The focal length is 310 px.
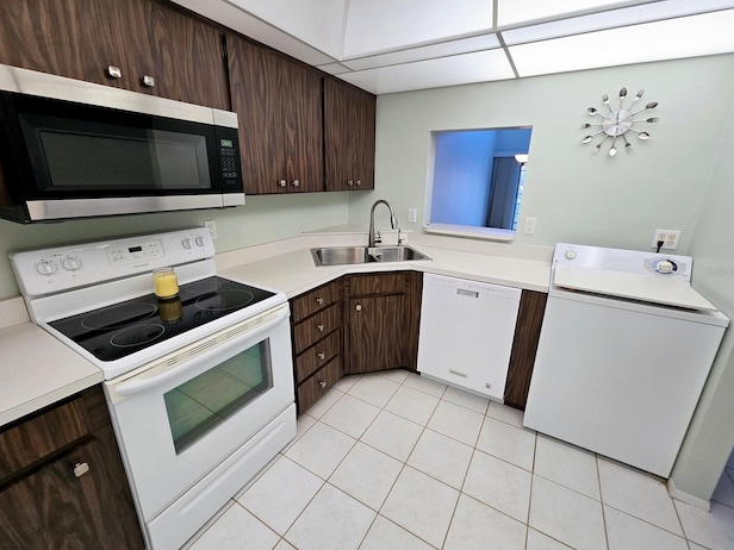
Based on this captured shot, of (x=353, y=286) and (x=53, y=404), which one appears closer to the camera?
(x=53, y=404)

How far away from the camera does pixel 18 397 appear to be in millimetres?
814

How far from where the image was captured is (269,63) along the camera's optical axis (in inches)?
63.3

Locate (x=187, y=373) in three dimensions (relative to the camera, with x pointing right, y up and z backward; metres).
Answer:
(-0.63, -0.34, -1.12)

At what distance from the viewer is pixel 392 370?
95.0 inches

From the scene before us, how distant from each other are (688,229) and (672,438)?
1099mm

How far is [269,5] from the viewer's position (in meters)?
1.31

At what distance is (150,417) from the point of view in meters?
1.04

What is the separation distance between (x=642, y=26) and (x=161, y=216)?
2305 mm

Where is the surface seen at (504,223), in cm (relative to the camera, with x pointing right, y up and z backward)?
(236, 89, -532)

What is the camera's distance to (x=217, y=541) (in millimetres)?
1298

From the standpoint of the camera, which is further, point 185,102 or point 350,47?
point 350,47

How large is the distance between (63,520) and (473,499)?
1508mm

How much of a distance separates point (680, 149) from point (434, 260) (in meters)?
1.43

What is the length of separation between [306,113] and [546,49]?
4.28 feet

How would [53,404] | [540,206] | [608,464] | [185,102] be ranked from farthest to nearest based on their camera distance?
[540,206] > [608,464] > [185,102] > [53,404]

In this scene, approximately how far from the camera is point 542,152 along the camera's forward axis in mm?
1998

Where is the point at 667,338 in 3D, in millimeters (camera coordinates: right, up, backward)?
(1339, -283, -1382)

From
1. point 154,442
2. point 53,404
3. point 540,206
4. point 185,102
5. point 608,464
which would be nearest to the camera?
point 53,404

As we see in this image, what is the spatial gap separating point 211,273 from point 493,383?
1.79 metres

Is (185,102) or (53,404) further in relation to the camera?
(185,102)

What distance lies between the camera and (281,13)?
1.36 meters

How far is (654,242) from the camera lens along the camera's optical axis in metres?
1.78
